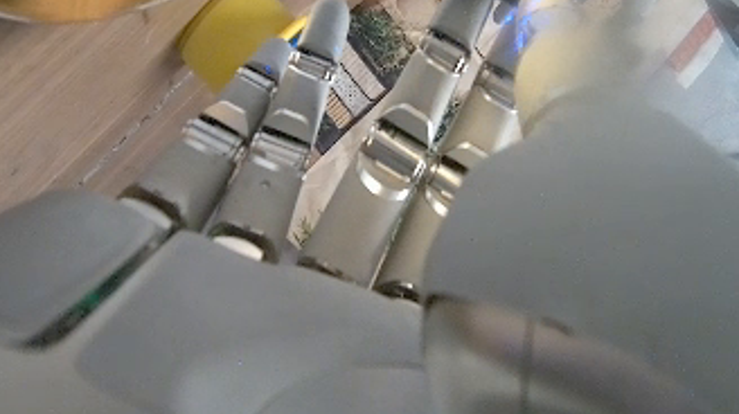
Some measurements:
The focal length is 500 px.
The spot at x=368, y=66 is how far from the spot at x=668, y=5? Give it in m. Leave out the unit.
0.606
Estimate the distance between the camera and the spot at x=668, y=5. Give it in m. Leave out the unit.
0.903
Which is at less depth: the spot at x=59, y=7 or the spot at x=731, y=57?
spot at x=59, y=7
How far is the spot at x=368, y=66 from me, looking through this camera? Give it in m. Leave out the unit.
0.715
Please compute the straight-line distance between the spot at x=16, y=131 and the spot at x=731, y=57. Give it in m. Leave out the unit.
1.169
